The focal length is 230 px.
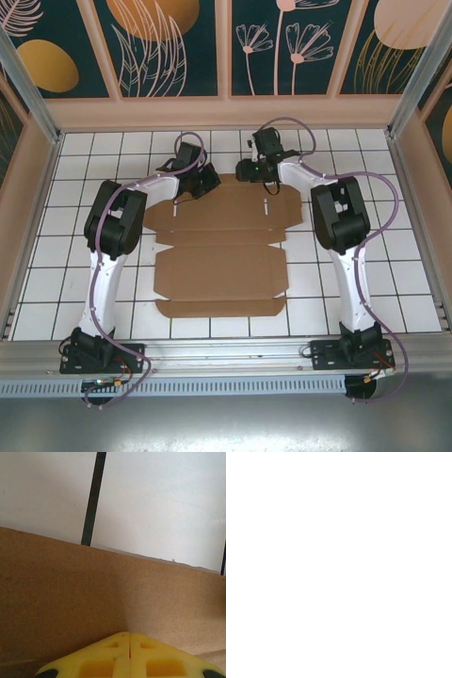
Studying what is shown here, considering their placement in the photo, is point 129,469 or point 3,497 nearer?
point 3,497

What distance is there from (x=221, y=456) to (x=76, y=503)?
0.10 meters

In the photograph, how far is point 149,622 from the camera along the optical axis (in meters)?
0.10

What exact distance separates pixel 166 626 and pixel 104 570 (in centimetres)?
4.7

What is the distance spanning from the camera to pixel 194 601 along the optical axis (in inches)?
4.80

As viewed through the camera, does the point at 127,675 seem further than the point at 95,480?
No

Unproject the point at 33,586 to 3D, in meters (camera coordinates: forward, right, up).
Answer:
(0.071, -0.024, -0.007)

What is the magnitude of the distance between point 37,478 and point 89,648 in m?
0.06

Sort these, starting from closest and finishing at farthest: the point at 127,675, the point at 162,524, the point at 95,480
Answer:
the point at 127,675 → the point at 95,480 → the point at 162,524

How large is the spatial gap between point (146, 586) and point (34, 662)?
0.05 metres

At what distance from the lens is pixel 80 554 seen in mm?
79

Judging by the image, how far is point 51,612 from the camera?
7.5cm

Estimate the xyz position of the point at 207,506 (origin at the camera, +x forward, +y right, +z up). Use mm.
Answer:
(127, 53, 33)

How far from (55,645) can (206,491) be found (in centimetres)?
10.9

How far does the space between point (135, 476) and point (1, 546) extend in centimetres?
5.9

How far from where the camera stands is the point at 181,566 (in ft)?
0.39

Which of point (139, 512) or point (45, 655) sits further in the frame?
point (139, 512)

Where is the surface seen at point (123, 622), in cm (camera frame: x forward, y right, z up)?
(9.4, 0.4, -2.3)

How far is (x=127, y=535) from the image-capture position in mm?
95

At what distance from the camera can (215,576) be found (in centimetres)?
13.3

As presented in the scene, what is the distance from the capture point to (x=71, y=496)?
0.08 metres

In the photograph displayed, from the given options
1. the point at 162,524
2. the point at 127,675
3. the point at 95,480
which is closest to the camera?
the point at 127,675

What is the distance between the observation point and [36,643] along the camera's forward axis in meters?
0.07
